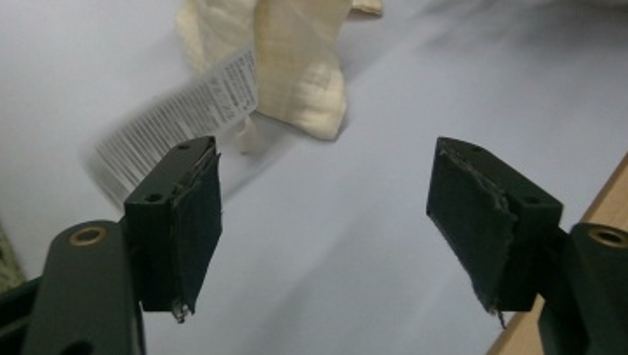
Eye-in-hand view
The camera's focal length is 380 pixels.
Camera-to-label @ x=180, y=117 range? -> ~15.0cm
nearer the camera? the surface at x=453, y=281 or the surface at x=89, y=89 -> The surface at x=453, y=281
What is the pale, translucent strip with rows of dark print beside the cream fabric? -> It is a printed label.
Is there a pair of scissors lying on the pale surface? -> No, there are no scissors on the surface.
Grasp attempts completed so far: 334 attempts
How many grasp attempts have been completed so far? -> 334 attempts
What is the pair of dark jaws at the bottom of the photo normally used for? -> Gripping and holding objects
